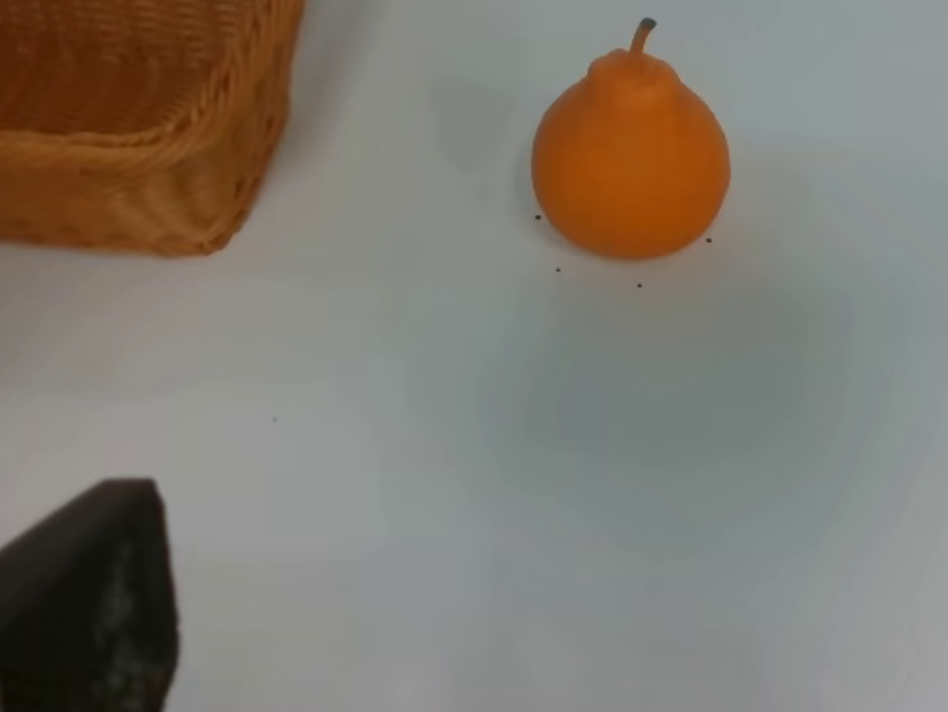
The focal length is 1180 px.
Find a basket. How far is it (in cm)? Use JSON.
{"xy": [121, 63], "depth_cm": 61.0}
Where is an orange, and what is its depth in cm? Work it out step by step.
Location: (632, 161)
Edges: (577, 84), (682, 247)
Apparent size = sqrt((682 - 577)^2 + (247 - 84)^2) = 194 px
Physical size ≈ 8.1 cm
Depth = focal length * physical size / apparent size = 1180 * 8.1 / 194 = 49.3 cm
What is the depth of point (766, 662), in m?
0.391
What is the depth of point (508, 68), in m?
0.603
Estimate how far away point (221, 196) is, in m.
0.511
